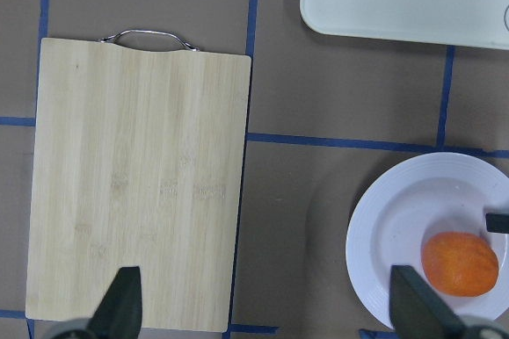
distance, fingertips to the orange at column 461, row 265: 373 mm
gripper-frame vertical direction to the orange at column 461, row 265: Down
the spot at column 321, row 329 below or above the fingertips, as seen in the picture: Below
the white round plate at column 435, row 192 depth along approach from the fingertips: 321 mm
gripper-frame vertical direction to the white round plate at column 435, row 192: Down
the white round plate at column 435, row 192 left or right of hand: Right
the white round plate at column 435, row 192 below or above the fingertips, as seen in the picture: Above
